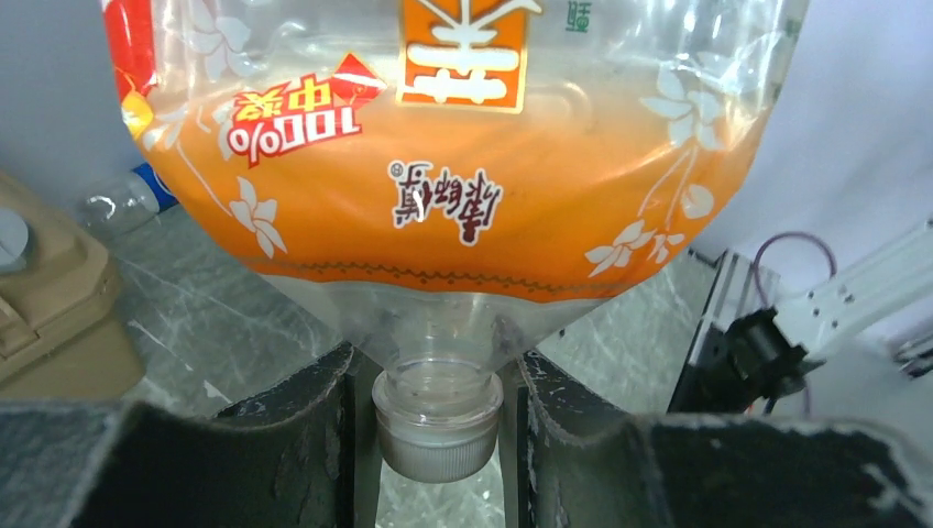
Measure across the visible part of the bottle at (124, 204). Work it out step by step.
True span ~ 6.4 cm
Edge pixels: (111, 177), (136, 227)
Span in pixels = sqrt((136 - 111)**2 + (227 - 177)**2) = 56 px
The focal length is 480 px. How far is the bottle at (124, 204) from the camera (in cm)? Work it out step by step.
Depth = focal length * true span / span in pixels = 480 * 6.4 / 56 = 54.9 cm
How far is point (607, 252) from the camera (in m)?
0.07
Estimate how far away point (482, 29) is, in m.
0.06
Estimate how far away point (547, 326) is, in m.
0.08
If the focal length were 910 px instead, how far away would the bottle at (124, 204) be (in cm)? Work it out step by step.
Depth = focal length * true span / span in pixels = 910 * 6.4 / 56 = 104.0 cm
